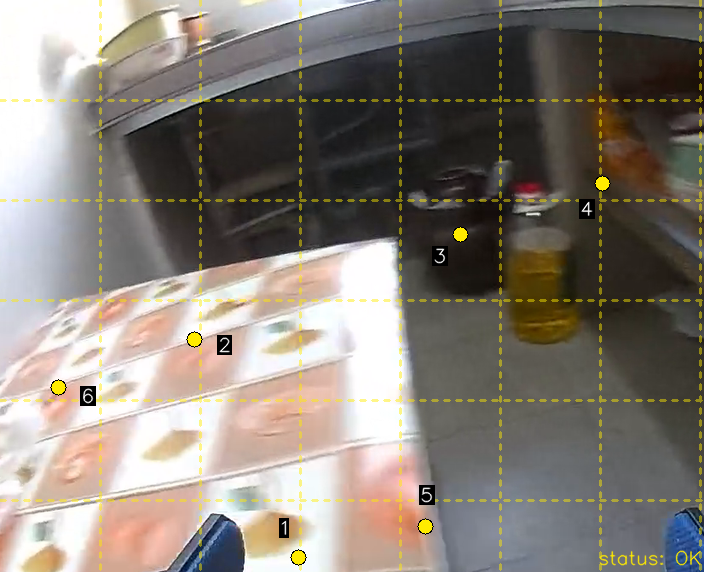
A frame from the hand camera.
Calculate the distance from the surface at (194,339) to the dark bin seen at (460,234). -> around 0.885 metres
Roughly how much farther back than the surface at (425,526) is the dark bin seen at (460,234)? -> around 1.023 metres
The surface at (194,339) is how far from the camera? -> around 0.506 metres
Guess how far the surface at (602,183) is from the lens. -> around 0.884 metres
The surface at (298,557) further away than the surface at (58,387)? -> no
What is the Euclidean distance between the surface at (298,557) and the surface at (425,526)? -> around 0.070 metres
